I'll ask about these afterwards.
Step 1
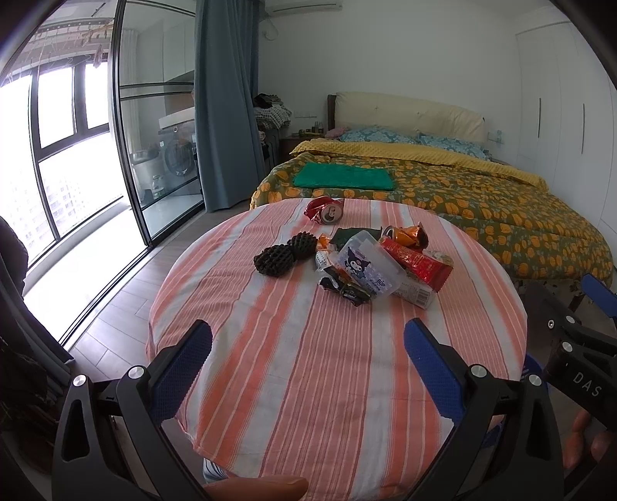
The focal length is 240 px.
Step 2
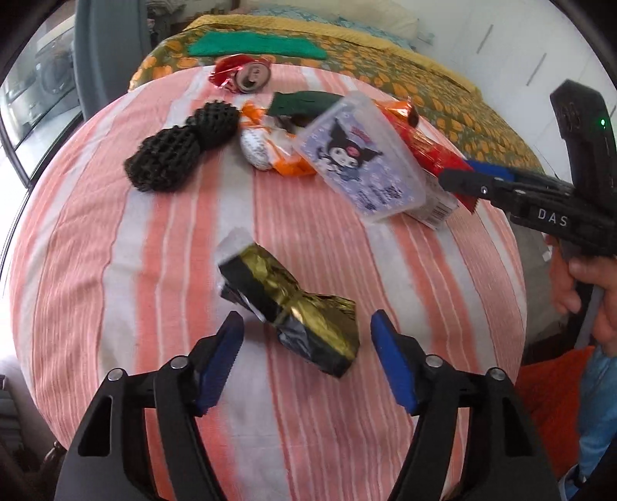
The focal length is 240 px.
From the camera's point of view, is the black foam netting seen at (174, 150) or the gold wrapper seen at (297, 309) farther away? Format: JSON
{"result": "black foam netting"}
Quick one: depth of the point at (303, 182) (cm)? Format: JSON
{"result_cm": 19.6}
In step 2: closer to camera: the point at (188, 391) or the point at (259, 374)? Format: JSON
{"result": "point at (188, 391)"}
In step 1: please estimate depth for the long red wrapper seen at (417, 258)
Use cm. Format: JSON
{"result_cm": 29.5}
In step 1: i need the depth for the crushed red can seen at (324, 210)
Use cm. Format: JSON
{"result_cm": 52.4}
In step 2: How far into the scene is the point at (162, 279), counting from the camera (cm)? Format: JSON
{"result_cm": 12.9}
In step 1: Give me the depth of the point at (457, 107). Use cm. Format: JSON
{"result_cm": 171.8}
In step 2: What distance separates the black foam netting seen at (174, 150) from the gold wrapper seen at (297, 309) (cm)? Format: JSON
{"result_cm": 14.4}
